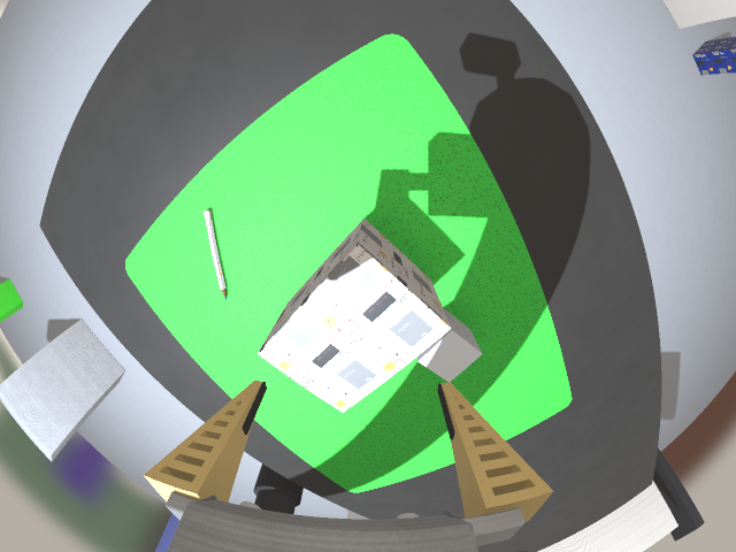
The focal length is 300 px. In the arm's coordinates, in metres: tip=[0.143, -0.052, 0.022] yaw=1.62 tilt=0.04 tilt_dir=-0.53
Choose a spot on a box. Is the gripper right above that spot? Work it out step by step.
Box: pixel (355, 321)
Going straight down, the gripper lands at: (359, 309)
Gap right in the image ≈ -0.002 m
Gap up in the image ≈ -0.009 m
Image right, in the arm's axes = (cos(yaw), sin(yaw)) = (cos(1.62), sin(1.62)) = (-0.049, 0.999)
Image up, in the arm's axes = (-sin(yaw), cos(yaw)) = (-0.999, -0.049)
Move = gap right * image right + gap up * image up = -0.002 * (-0.049, 0.999) + (-0.009) * (-0.999, -0.049) = (0.009, -0.002) m
Target = tip + move = (0.143, -0.052) + (0.009, -0.002) = (0.152, -0.054) m
Length of the move = sqrt(0.009^2 + (-0.002)^2) = 0.009 m
Lined up (within 0.02 m)? 0.009 < 0.02, so yes
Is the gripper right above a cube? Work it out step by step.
Cube: pixel (451, 351)
Going straight down, the gripper lands at: (359, 309)
Gap right in the image ≈ 0.077 m
Gap up in the image ≈ -0.067 m
Image right, in the arm's axes = (cos(yaw), sin(yaw)) = (cos(1.62), sin(1.62)) = (-0.049, 0.999)
Image up, in the arm's axes = (-sin(yaw), cos(yaw)) = (-0.999, -0.049)
Move = gap right * image right + gap up * image up = 0.077 * (-0.049, 0.999) + (-0.067) * (-0.999, -0.049) = (0.063, 0.080) m
Target = tip + move = (0.143, -0.052) + (0.063, 0.080) = (0.206, 0.028) m
Length of the move = sqrt(0.063^2 + 0.080^2) = 0.102 m
Lined up (within 0.02 m)? 0.102 >= 0.02, so no
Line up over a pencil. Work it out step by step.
Pencil: pixel (215, 252)
Going straight down, the gripper lands at: (359, 309)
Gap right in the image ≈ -0.146 m
Gap up in the image ≈ 0.017 m
Image right, in the arm's axes = (cos(yaw), sin(yaw)) = (cos(1.62), sin(1.62)) = (-0.049, 0.999)
Image up, in the arm's axes = (-sin(yaw), cos(yaw)) = (-0.999, -0.049)
Move = gap right * image right + gap up * image up = -0.146 * (-0.049, 0.999) + 0.017 * (-0.999, -0.049) = (-0.010, -0.147) m
Target = tip + move = (0.143, -0.052) + (-0.010, -0.147) = (0.133, -0.199) m
Length of the move = sqrt((-0.010)^2 + (-0.147)^2) = 0.147 m
Already lined up (within 0.02 m)? 0.147 >= 0.02, so no
